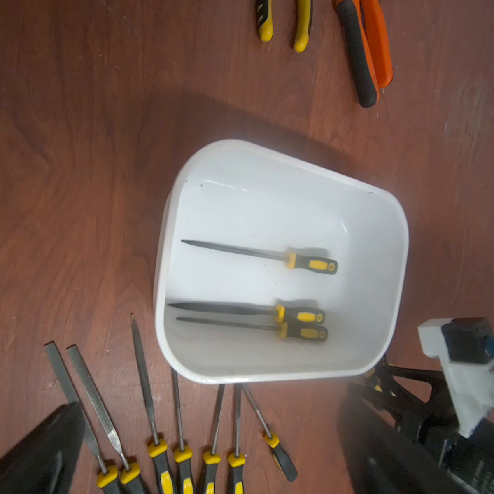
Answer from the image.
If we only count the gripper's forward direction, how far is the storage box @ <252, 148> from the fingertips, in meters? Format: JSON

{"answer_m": 0.148}

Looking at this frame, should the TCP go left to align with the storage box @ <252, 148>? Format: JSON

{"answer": false}

